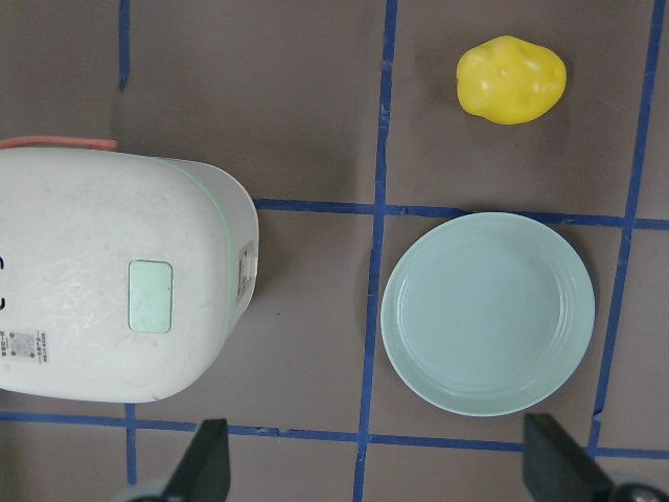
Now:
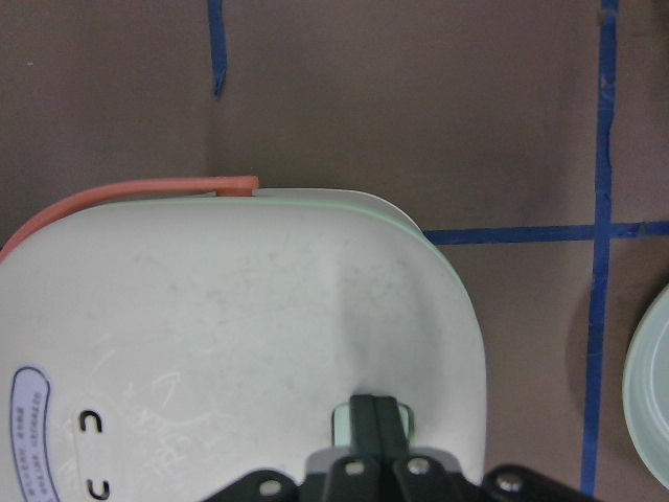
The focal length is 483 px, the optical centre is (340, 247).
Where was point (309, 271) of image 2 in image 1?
[121, 187]
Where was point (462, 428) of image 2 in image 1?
[200, 280]
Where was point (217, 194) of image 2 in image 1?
[89, 147]
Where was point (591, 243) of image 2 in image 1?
[372, 217]
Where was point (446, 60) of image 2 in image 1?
[280, 82]
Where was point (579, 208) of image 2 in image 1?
[365, 192]
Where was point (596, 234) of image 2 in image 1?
[375, 211]
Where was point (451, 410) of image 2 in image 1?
[193, 269]
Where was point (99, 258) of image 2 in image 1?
[10, 171]
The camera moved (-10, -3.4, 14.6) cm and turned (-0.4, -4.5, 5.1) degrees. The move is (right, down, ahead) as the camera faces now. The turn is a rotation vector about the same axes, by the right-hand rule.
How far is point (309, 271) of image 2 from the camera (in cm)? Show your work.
Same point in image 1: (121, 187)
Lens distortion: small
Without the rotation = (121, 187) rotated by (0.4, 4.5, -5.1) degrees = (161, 203)
Parallax in x = 161 - 309 = -148 px
Pixels from centre = 161 - 340 = -179 px
Depth = (focal length * move right - pixels from centre * move ahead) / parallax = (483 * (-10) - (-179) * 14.6) / (-148) = (-4830 - (-2613.4)) / (-148) = -2216.6 / (-148) = 15.0 cm
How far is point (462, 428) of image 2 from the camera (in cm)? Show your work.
Same point in image 1: (200, 280)
Lens distortion: small
Without the rotation = (200, 280) rotated by (0.4, 4.5, -5.1) degrees = (244, 286)
Parallax in x = 244 - 462 = -218 px
Pixels from centre = 244 - 340 = -96 px
Depth = (focal length * move right - pixels from centre * move ahead) / parallax = (483 * (-10) - (-96) * 14.6) / (-218) = (-4830 - (-1401.6)) / (-218) = -3428.4 / (-218) = 15.7 cm
